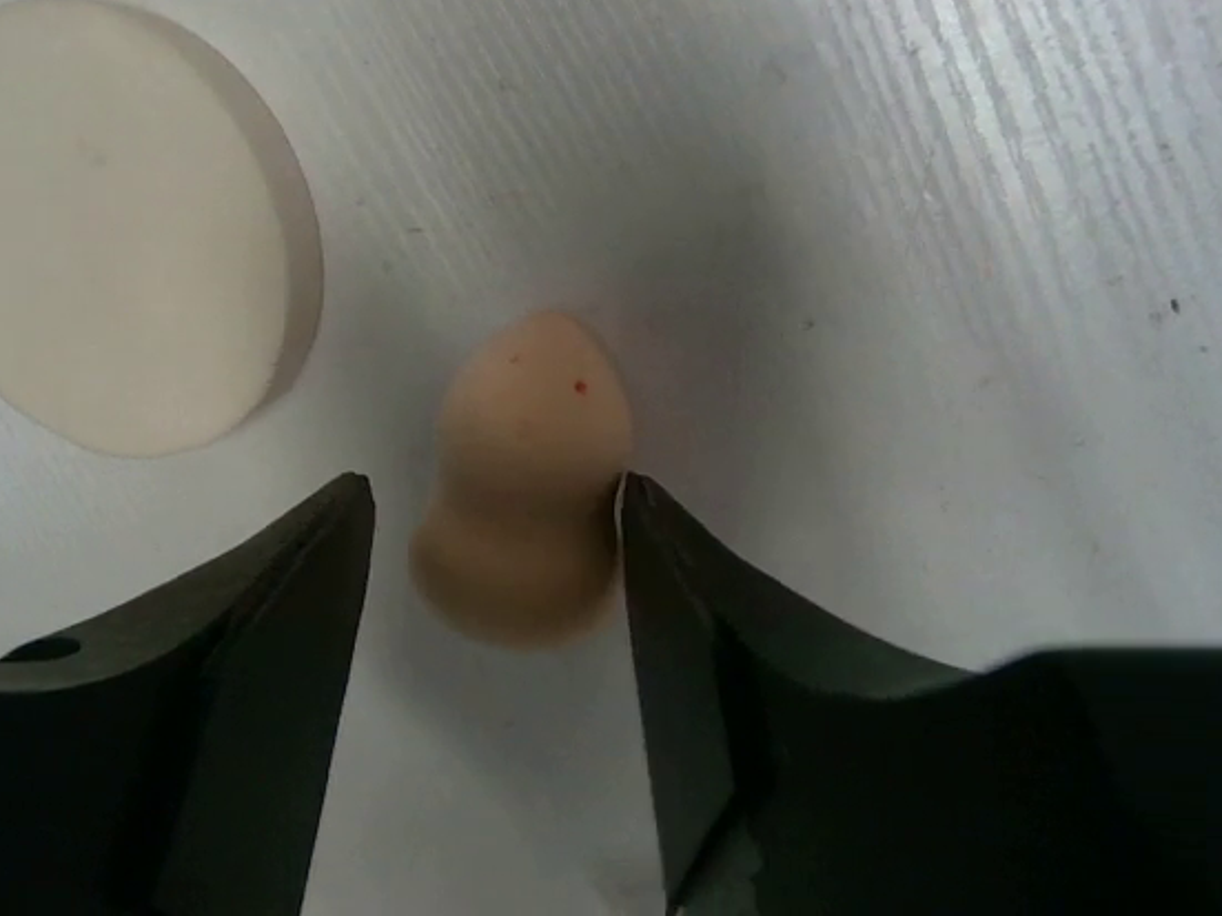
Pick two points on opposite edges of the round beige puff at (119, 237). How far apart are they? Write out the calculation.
Physical size ≈ 8.4 cm
Opposite edges: (5, 8), (219, 436)
Size in the image = √((219 − 5)² + (436 − 8)²) = 479 px
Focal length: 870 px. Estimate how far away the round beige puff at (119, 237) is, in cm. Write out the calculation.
Depth = focal length × physical size / size in the image = 870 × 8.4 / 479 = 15.3 cm
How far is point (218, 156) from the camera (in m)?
0.148
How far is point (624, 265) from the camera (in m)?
0.148
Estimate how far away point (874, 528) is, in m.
0.153
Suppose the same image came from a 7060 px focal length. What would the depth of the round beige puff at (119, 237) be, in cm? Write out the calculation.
Depth = focal length × physical size / size in the image = 7060 × 8.4 / 479 = 123.8 cm
